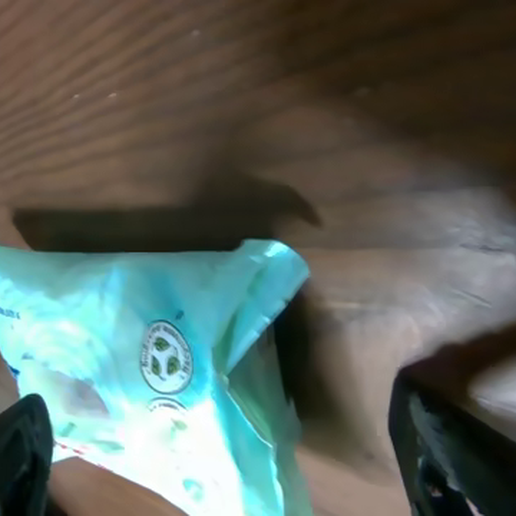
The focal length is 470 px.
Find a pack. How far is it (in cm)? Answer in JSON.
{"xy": [145, 359], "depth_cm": 9.9}
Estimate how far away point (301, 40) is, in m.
0.073
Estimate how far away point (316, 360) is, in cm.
10.3
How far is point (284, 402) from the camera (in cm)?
10.8
